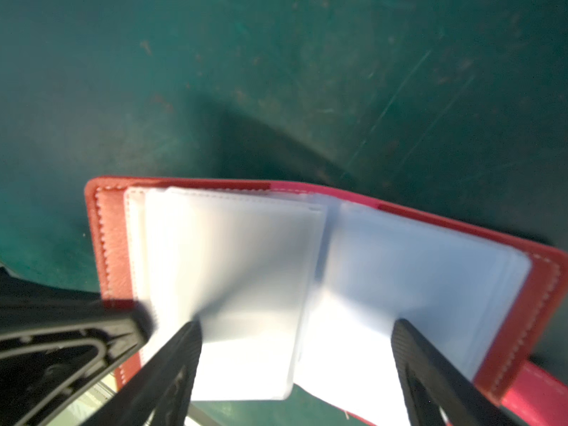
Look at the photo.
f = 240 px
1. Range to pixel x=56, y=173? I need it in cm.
16.6 centimetres
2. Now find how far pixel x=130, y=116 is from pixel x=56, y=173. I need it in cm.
8.7 centimetres
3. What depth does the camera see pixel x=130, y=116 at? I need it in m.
0.127 metres
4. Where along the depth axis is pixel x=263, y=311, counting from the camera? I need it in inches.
3.9 inches
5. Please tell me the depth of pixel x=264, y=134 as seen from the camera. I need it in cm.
10.1 centimetres
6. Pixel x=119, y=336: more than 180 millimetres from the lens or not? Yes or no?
no
